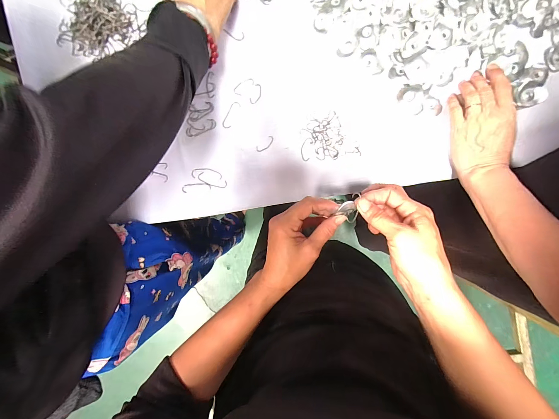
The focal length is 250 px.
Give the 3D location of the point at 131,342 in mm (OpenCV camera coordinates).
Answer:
(-209, 187, 346)

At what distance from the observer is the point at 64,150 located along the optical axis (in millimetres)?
134

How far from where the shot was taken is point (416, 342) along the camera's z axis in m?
0.287

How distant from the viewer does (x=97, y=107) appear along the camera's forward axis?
151mm

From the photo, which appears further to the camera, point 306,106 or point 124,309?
point 306,106

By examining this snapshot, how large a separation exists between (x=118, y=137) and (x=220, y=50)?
303mm

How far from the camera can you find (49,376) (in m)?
0.227

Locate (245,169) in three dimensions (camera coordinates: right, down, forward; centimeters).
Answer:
(-5.5, -6.6, 39.9)

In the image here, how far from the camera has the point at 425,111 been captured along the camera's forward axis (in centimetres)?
37.0

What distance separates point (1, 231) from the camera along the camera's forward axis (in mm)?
111

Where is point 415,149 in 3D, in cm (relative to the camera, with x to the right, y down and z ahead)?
(21.2, -9.4, 38.1)

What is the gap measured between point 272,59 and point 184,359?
0.429m

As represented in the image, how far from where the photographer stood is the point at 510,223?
29.1cm

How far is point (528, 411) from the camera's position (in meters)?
0.210

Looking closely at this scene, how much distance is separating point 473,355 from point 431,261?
0.307ft

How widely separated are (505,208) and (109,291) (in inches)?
19.57

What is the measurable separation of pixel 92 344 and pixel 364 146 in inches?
17.38

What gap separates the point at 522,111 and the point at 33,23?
0.795m

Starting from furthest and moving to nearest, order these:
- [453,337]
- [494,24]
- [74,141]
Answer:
[494,24] > [453,337] > [74,141]

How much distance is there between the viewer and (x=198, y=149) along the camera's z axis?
1.331 ft

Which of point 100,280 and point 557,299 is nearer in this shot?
point 557,299

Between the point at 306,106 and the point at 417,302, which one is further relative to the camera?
the point at 306,106

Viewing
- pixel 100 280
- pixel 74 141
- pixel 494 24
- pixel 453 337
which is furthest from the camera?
pixel 494 24
